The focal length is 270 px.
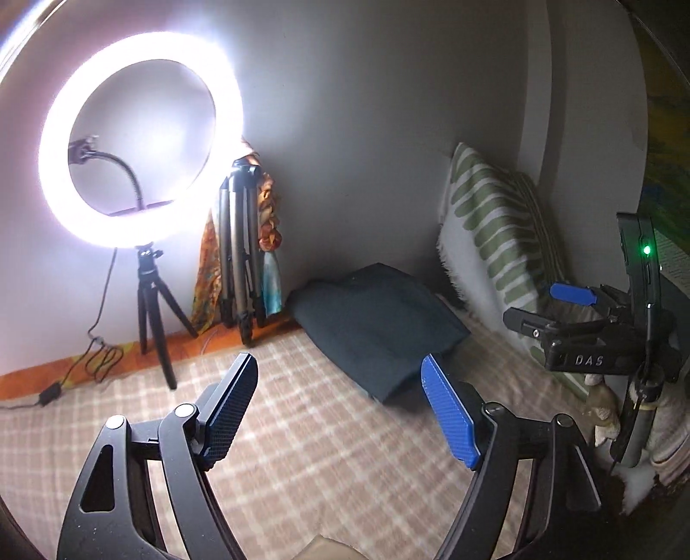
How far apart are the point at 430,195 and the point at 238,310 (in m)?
0.513

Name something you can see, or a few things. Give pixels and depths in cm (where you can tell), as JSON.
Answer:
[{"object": "lit ring light", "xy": [138, 138]}, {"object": "folded tripod", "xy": [239, 254], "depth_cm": 36.2}, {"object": "small tripod", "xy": [151, 310], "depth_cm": 28.1}]

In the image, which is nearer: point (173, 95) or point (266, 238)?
point (173, 95)

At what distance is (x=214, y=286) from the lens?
404mm

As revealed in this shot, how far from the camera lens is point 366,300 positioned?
452mm

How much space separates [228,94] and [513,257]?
609 millimetres

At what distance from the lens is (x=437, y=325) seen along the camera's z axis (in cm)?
40.5

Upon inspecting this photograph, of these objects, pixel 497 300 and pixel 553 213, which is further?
pixel 553 213

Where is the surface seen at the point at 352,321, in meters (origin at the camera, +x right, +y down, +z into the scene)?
(0.019, 0.053, 0.412)

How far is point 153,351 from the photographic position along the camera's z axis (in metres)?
0.355

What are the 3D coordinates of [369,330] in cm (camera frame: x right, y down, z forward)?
(4.3, 6.5, 39.7)

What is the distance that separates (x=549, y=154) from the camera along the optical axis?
0.747 metres

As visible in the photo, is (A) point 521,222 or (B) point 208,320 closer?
(B) point 208,320

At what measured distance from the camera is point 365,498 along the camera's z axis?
0.221 meters

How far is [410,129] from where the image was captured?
0.479 metres

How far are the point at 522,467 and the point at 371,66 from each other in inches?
27.84

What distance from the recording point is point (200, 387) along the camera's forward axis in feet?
1.046

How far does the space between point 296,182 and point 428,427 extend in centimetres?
42.6
